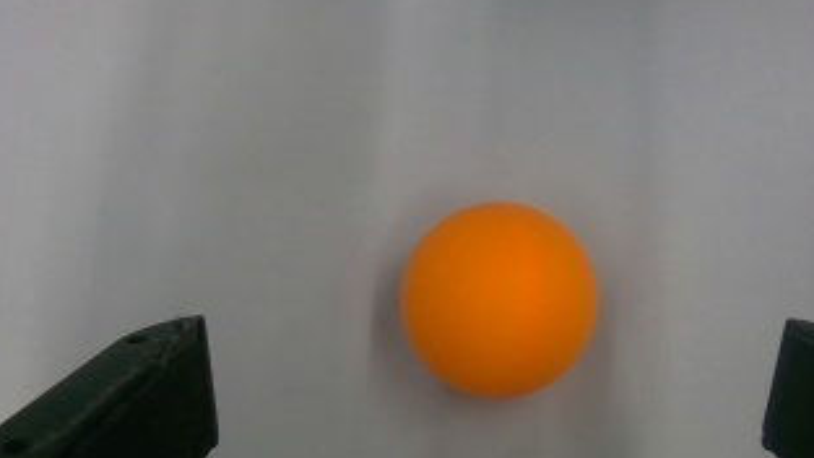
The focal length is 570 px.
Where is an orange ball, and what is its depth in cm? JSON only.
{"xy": [498, 282], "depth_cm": 10.5}
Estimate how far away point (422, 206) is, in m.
0.14
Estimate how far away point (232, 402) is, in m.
0.14
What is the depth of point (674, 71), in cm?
14.2
